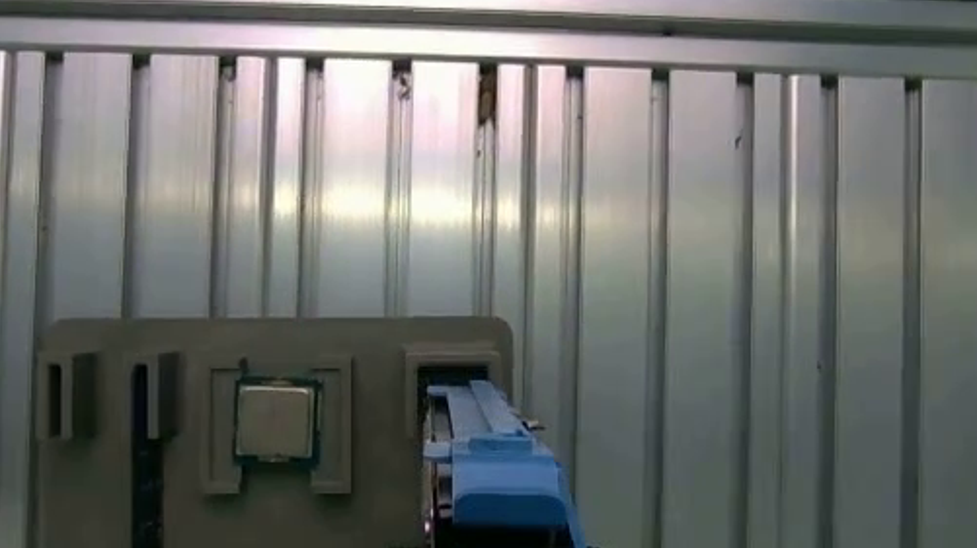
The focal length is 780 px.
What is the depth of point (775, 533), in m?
0.35
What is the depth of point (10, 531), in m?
0.34
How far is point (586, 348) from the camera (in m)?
0.35
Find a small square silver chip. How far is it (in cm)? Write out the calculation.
Pixel: (273, 422)
Opposite edges: (274, 461), (277, 383)
Size in the image = sqrt((277 - 274)**2 + (461 - 383)**2) = 78 px
Actual size ~ 3.3 cm
Distance = focal length * actual size / size in the image = 780 * 3.3 / 78 = 33.0 cm
